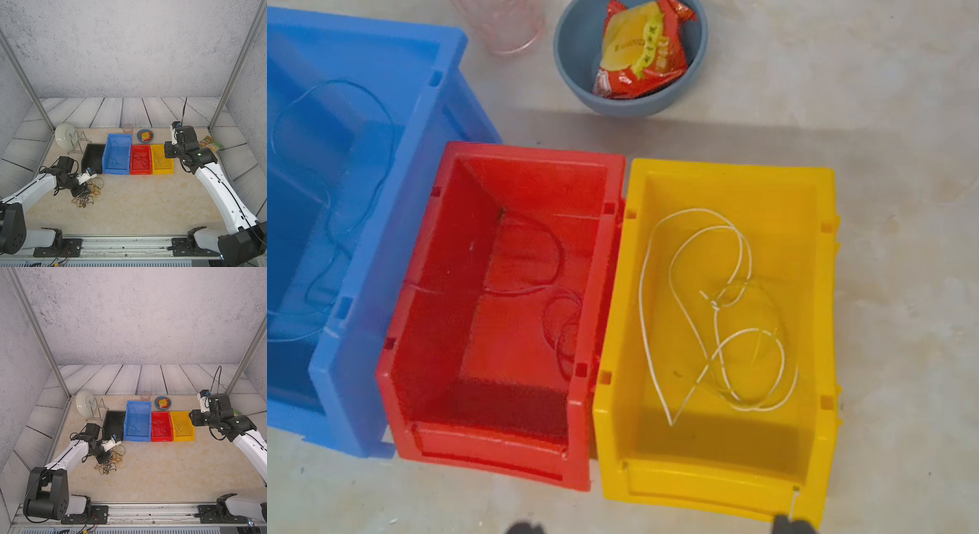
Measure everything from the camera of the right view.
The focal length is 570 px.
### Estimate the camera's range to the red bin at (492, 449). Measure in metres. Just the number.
0.328

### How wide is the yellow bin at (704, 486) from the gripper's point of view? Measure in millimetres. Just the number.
119

